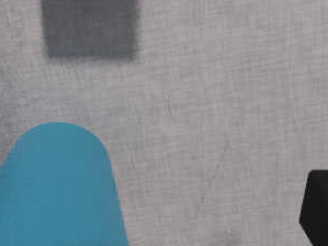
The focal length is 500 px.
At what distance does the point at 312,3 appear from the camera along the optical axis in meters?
0.234

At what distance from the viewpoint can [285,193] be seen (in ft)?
0.918

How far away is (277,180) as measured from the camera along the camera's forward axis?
0.904ft

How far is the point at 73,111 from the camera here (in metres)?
0.245

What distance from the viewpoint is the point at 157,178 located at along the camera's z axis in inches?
10.53

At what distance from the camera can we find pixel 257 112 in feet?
0.840

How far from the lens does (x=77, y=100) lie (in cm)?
24.3

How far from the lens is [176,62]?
23.9cm

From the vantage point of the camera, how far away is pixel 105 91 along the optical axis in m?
0.242
